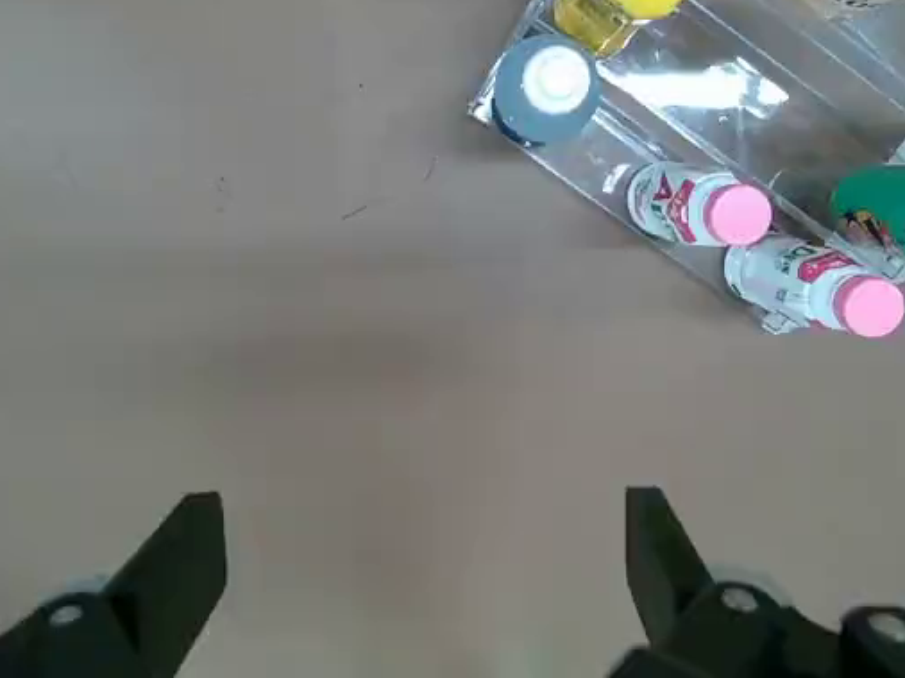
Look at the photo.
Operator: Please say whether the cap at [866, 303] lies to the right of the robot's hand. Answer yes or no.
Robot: yes
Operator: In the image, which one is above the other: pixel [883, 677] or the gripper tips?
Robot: In the image, the gripper tips are above pixel [883, 677].
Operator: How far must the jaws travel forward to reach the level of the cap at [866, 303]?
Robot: The cap at [866, 303] is 292mm ahead.
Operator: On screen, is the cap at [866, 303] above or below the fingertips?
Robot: The cap at [866, 303] appears above the fingertips in the picture.
